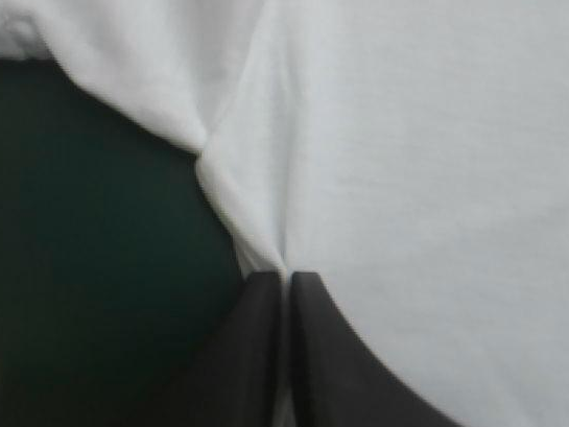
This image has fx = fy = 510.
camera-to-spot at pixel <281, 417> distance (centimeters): 12
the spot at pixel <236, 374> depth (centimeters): 8
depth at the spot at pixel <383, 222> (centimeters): 13
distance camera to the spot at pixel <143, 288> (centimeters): 12
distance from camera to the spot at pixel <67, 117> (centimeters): 12
